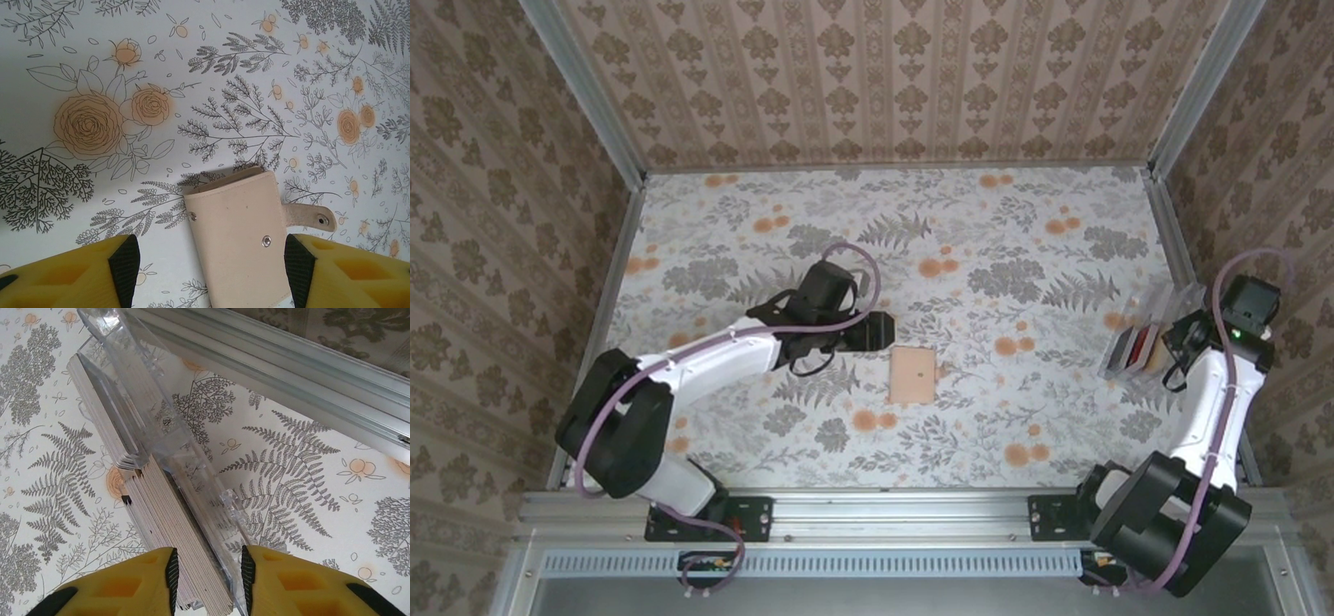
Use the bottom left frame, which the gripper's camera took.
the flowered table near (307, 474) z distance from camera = 0.201 m
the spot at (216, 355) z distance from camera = 0.223 m
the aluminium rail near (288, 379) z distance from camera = 0.205 m
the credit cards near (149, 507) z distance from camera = 0.137 m
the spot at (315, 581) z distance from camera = 0.067 m
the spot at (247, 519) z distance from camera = 0.214 m
